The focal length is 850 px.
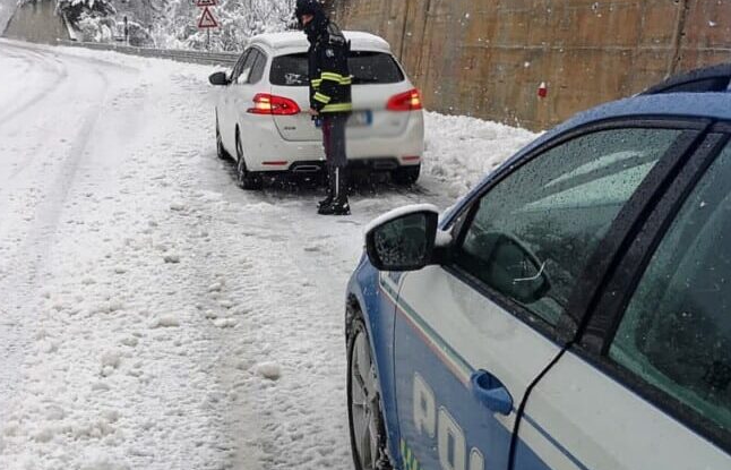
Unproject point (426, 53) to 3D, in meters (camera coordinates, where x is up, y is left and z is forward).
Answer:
(3.36, -1.11, 15.67)

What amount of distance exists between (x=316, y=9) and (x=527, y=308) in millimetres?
5503

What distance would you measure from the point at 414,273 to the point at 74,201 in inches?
248

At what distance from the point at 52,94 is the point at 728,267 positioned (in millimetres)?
21367

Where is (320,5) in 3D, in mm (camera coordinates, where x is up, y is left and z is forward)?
(1949, 383, 7110)

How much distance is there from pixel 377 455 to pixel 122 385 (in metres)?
1.59

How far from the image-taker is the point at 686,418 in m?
1.47

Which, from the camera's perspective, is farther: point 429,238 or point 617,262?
point 429,238

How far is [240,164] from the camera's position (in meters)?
9.07

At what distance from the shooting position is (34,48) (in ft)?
188

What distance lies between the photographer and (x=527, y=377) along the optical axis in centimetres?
183

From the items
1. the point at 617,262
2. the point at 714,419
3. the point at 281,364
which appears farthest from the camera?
the point at 281,364

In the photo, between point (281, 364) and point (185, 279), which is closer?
point (281, 364)

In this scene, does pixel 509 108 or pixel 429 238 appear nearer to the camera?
pixel 429 238

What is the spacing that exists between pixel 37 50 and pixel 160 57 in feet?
60.8

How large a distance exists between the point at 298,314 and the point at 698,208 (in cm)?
379

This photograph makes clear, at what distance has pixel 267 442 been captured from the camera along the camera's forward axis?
3704 mm

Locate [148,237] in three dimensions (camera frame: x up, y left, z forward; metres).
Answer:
(-0.02, 1.79, 6.90)

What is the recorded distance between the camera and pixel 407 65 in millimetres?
16675

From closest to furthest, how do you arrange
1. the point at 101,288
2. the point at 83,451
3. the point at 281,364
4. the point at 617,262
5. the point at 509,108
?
the point at 617,262 → the point at 83,451 → the point at 281,364 → the point at 101,288 → the point at 509,108

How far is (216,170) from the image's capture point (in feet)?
33.4

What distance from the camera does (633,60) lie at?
974 cm

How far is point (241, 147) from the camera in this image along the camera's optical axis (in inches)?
348
